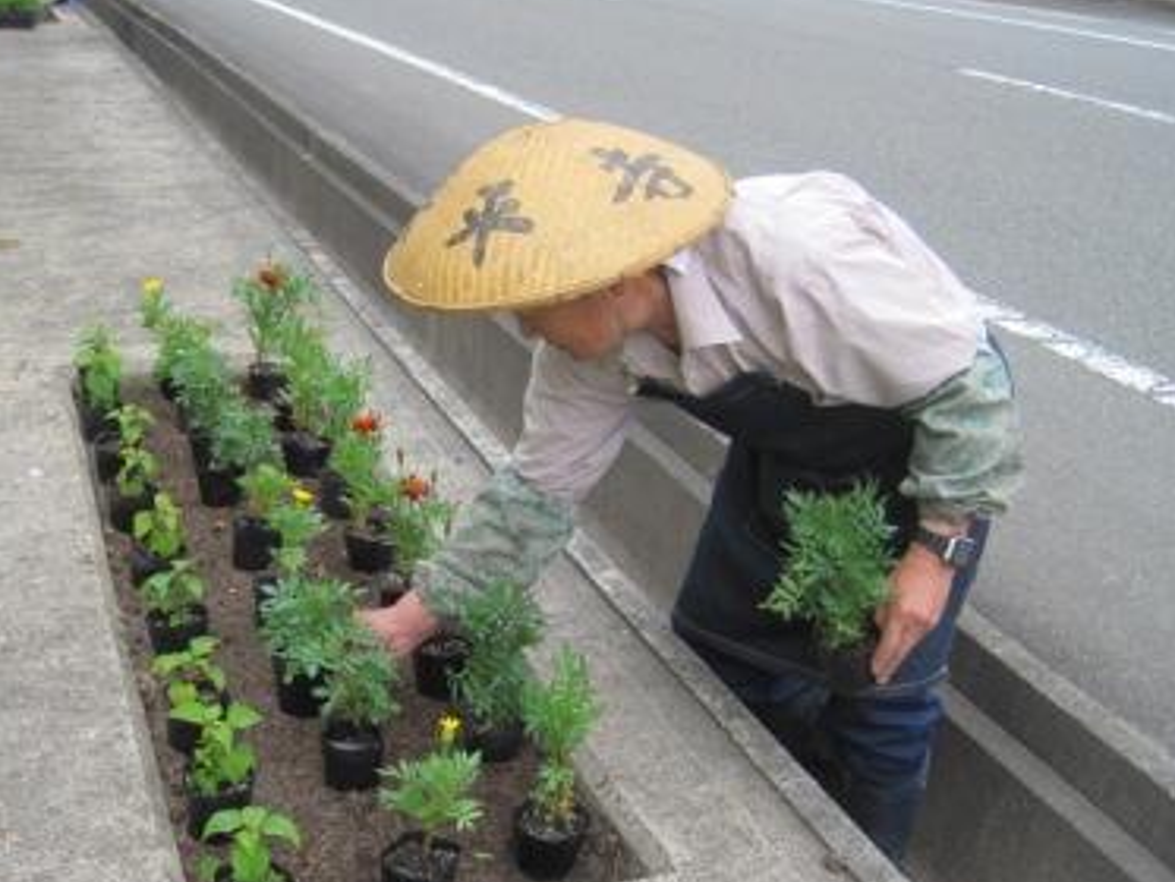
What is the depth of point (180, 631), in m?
2.947
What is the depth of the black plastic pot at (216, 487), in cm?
366.8
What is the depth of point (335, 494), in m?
3.650
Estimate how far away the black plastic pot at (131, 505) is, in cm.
349.8
